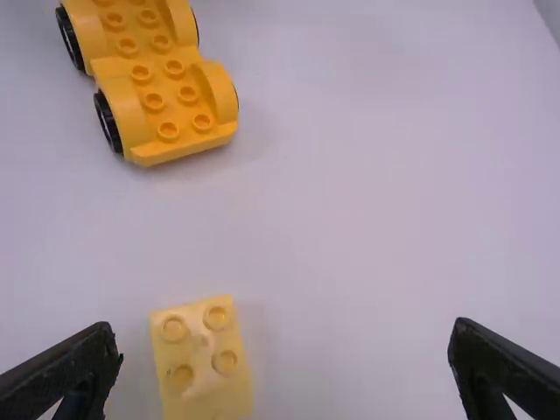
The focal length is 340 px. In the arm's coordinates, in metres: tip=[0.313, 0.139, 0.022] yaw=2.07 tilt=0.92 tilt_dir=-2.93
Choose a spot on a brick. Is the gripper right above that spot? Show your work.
Brick: at (206, 392)
Where the gripper would land: (246, 346)
Offset right in the picture ≈ -0.013 m
Offset up in the picture ≈ -0.016 m
Picture right, in the arm's axes = (cos(yaw), sin(yaw)) = (cos(2.07), sin(2.07)) = (-0.479, 0.878)
Picture up, in the arm's axes = (-sin(yaw), cos(yaw)) = (-0.878, -0.479)
Move = offset right · picture right + offset up · picture up = -0.013 · (-0.479, 0.878) + (-0.016) · (-0.878, -0.479) = (0.020, -0.004) m
Target = tip + move = (0.313, 0.139) + (0.020, -0.004) = (0.333, 0.135) m
Length of the move = √(0.020² + (-0.004)²) = 0.02040 m
Lined up (within 0.02 m)? 0.02040 ≥ 0.02, so no
